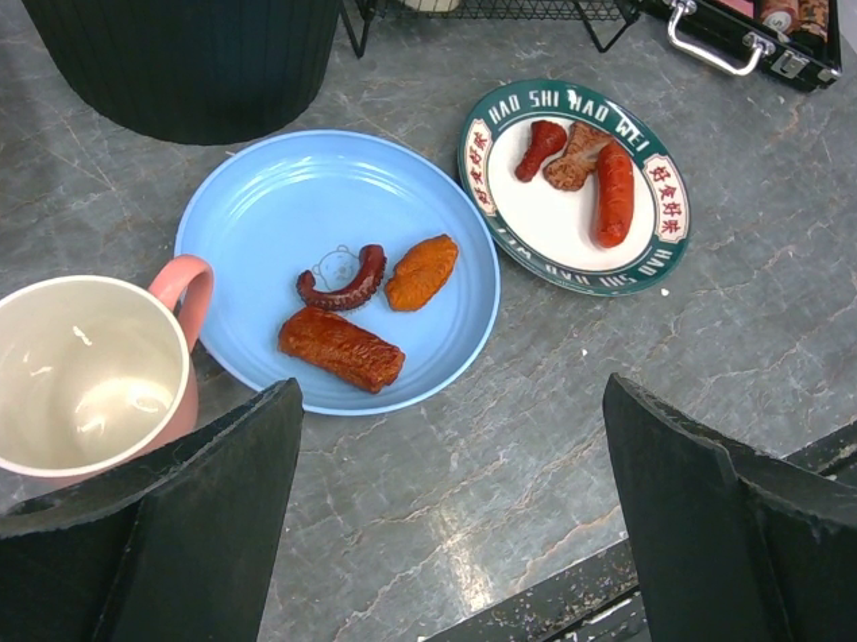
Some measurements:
Based on this wrist cam shot, is the mug seen at 72,379 left of where the TCP is now?
Yep.

How far must I translate sideways so my jaws align with the green-rimmed plate seen at 537,217? No need to be exact.
6 cm to the right.

How long is a straight line from the fingertips to the blue plate seen at 319,193? No need to be exact.
29 cm.

